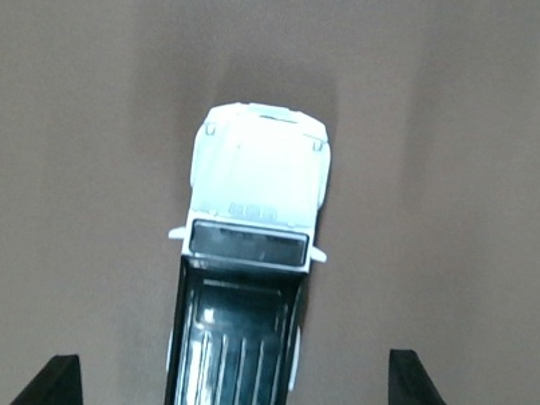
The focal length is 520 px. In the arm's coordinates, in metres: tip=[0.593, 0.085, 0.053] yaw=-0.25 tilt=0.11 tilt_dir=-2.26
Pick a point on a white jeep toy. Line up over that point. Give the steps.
White jeep toy: at (253, 282)
Spot straight below the gripper: (242, 339)
Offset right in the image: about 0.003 m
Offset up in the image: about 0.019 m
Image right, in the arm's axes = (cos(yaw), sin(yaw)) = (cos(-0.25), sin(-0.25)) = (0.969, -0.247)
Image up, in the arm's axes = (-sin(yaw), cos(yaw)) = (0.247, 0.969)
Move = offset right * image right + offset up * image up = 0.003 * (0.969, -0.247) + 0.019 * (0.247, 0.969) = (0.008, 0.018) m
Target = tip + move = (0.593, 0.085) + (0.008, 0.018) = (0.601, 0.103) m
Distance to move = sqrt(0.008^2 + 0.018^2) = 0.01970 m
Lined up before the move (within 0.02 m)? 0.01970 < 0.02, so yes
